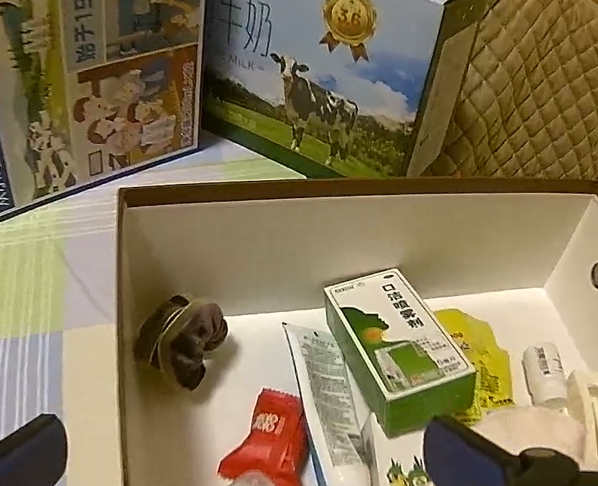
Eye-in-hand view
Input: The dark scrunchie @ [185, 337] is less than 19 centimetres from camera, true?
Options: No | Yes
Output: No
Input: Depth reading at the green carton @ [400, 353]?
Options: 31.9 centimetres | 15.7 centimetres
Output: 31.9 centimetres
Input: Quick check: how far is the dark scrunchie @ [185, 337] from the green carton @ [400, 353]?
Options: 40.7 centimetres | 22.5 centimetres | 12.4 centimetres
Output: 12.4 centimetres
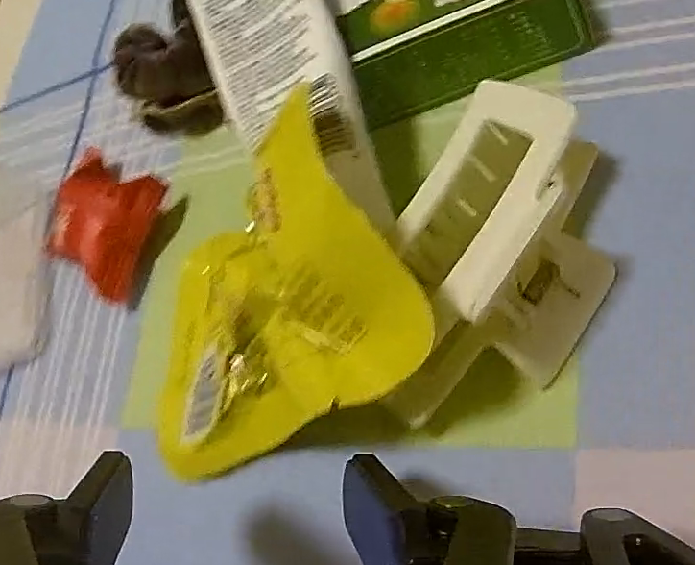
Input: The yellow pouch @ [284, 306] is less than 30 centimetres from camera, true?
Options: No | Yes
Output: Yes
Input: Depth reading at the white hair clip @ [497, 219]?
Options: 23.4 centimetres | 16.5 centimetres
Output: 16.5 centimetres
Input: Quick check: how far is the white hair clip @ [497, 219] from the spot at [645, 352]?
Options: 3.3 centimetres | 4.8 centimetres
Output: 4.8 centimetres
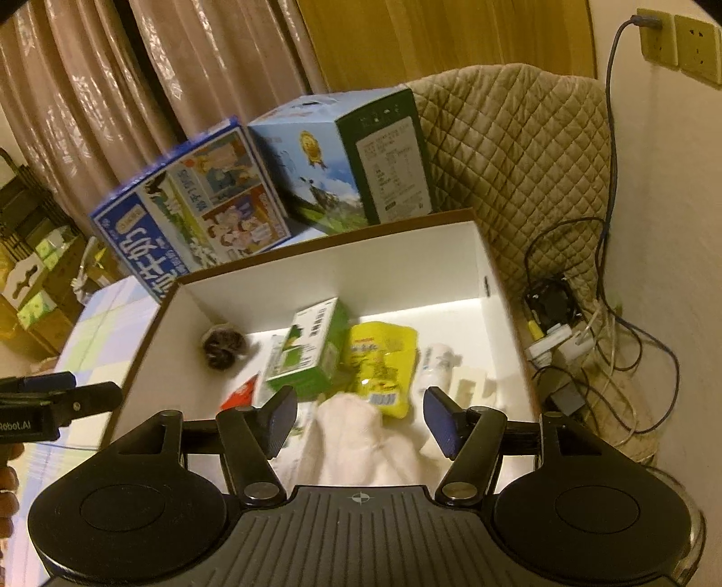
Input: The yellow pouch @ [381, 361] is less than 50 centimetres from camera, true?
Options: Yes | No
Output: Yes
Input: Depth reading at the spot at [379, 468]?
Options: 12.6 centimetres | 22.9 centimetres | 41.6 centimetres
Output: 22.9 centimetres
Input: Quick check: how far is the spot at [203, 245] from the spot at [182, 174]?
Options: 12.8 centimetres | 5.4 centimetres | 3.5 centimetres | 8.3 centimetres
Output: 12.8 centimetres
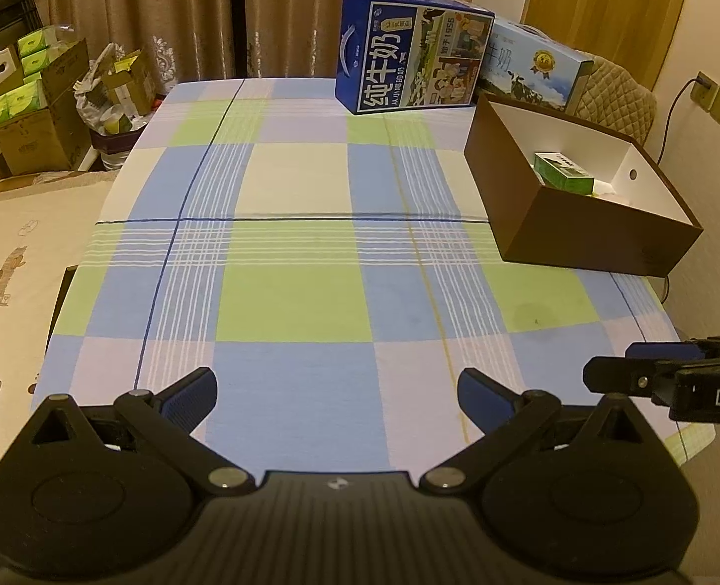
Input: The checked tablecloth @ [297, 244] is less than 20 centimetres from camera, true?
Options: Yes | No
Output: No
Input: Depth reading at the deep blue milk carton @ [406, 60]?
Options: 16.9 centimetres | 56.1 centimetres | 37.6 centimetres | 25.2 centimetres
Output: 56.1 centimetres
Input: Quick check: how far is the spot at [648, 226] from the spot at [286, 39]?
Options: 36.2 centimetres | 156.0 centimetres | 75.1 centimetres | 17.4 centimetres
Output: 156.0 centimetres
